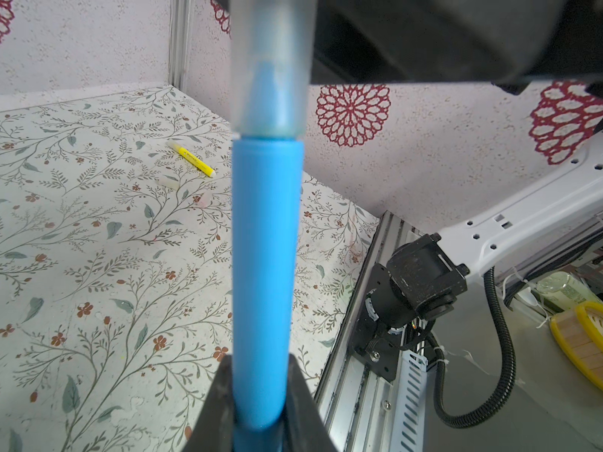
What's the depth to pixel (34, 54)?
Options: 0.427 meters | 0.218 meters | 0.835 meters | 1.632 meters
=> 0.427 meters
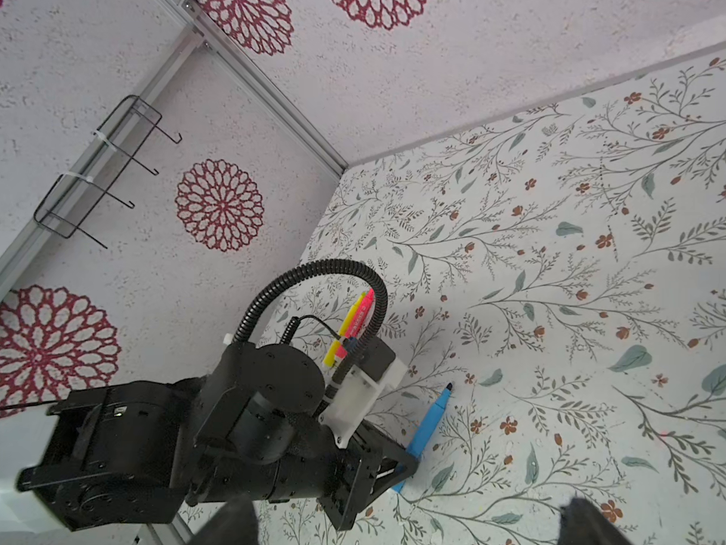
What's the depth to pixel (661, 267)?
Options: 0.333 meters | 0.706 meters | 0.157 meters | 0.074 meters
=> 0.333 meters
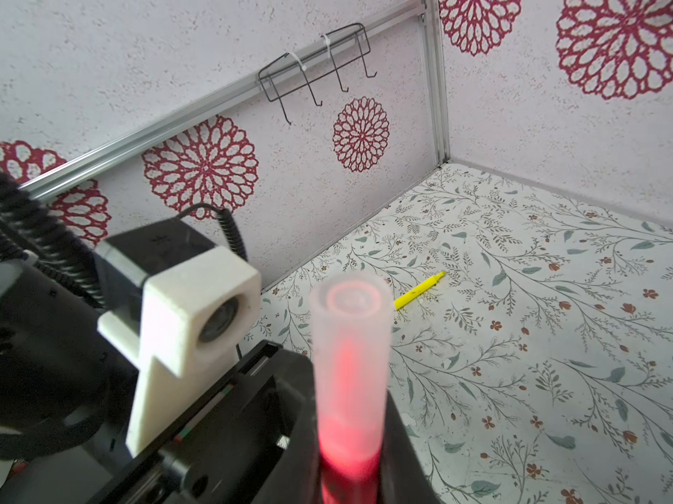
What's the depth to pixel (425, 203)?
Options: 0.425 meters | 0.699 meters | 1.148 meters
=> 0.699 meters
